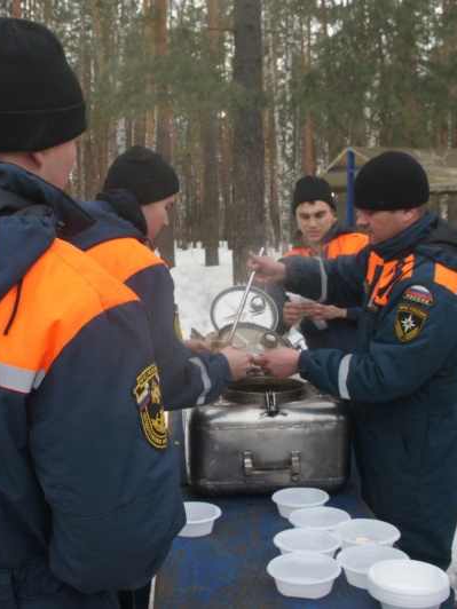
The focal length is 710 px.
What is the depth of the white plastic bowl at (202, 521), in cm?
228.3
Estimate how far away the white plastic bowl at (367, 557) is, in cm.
198.3
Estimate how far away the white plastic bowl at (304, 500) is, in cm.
241.0
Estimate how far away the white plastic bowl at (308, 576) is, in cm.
192.7
